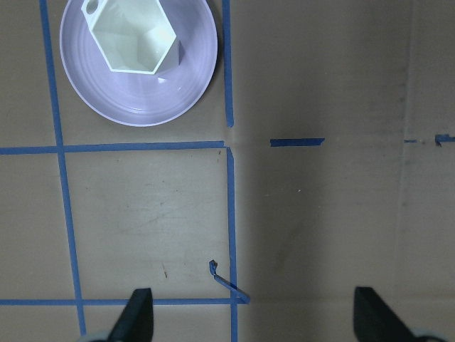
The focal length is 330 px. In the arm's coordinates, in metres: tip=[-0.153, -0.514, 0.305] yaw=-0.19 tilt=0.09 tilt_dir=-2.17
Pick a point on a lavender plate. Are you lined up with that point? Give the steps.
Lavender plate: at (143, 100)
Spot straight below the gripper: (246, 172)
Offset right in the picture ≈ -0.139 m
Offset up in the picture ≈ 0.101 m
Picture right, in the arm's axes = (cos(yaw), sin(yaw)) = (cos(-0.19), sin(-0.19)) = (0.982, -0.189)
Picture up, in the arm's axes = (-sin(yaw), cos(yaw)) = (0.189, 0.982)
Move = offset right × picture right + offset up × picture up = -0.139 × (0.982, -0.189) + 0.101 × (0.189, 0.982) = (-0.117, 0.125) m
Goal = tip + move = (-0.153, -0.514) + (-0.117, 0.125) = (-0.270, -0.389) m
Distance to move = √((-0.117)² + 0.125²) = 0.171 m
Lined up (within 0.02 m)? 0.171 ≥ 0.02, so no
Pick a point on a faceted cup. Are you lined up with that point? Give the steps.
Faceted cup: at (134, 39)
Spot straight below the gripper: (246, 172)
Offset right in the picture ≈ -0.145 m
Offset up in the picture ≈ 0.177 m
Picture right, in the arm's axes = (cos(yaw), sin(yaw)) = (cos(-0.19), sin(-0.19)) = (0.982, -0.189)
Picture up, in the arm's axes = (-sin(yaw), cos(yaw)) = (0.189, 0.982)
Move = offset right × picture right + offset up × picture up = -0.145 × (0.982, -0.189) + 0.177 × (0.189, 0.982) = (-0.109, 0.201) m
Goal = tip + move = (-0.153, -0.514) + (-0.109, 0.201) = (-0.262, -0.313) m
Distance to move = √((-0.109)² + 0.201²) = 0.229 m
Lined up (within 0.02 m)? 0.229 ≥ 0.02, so no
